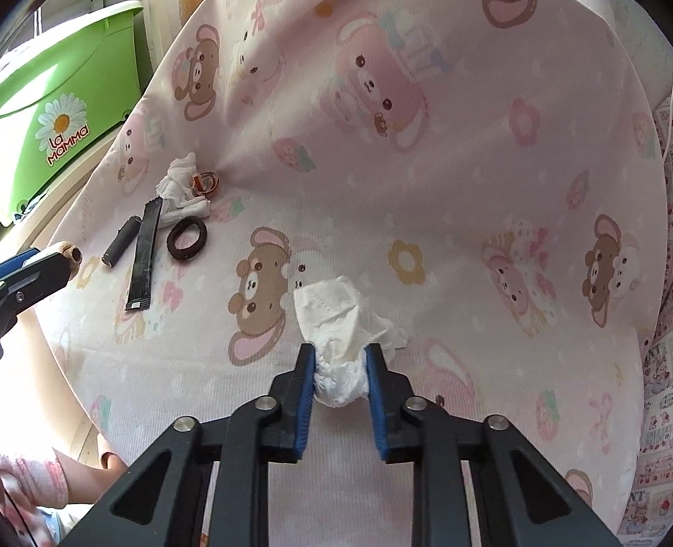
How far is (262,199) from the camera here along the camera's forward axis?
208mm

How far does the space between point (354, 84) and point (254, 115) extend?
0.09 meters

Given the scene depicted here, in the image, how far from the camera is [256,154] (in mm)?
186

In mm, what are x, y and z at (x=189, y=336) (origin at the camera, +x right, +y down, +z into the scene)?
(-85, 36, 137)

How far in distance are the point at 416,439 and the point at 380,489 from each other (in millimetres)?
57

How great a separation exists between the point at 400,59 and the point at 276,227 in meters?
0.14

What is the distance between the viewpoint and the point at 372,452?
0.10 metres

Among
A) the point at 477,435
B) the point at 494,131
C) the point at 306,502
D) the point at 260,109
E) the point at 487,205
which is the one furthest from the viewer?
the point at 260,109

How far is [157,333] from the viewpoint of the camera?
137 millimetres

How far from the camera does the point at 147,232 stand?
172mm

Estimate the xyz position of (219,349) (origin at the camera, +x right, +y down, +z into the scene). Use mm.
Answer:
(-64, 41, 134)

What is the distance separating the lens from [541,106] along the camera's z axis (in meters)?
0.09

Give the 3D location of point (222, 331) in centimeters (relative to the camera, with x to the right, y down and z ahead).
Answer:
(-6.4, 3.2, 14.1)

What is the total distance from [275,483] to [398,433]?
71 millimetres

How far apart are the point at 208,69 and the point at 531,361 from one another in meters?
0.34

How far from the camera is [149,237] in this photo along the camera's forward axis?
16.9 cm

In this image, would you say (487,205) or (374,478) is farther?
(487,205)

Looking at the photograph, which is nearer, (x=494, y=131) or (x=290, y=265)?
(x=494, y=131)

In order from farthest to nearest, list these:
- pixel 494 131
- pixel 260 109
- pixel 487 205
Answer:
pixel 260 109 > pixel 487 205 > pixel 494 131

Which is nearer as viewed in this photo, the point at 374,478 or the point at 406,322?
the point at 374,478

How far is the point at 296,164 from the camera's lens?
0.18 meters

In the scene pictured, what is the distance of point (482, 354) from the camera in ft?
0.44

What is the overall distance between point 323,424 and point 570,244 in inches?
8.08
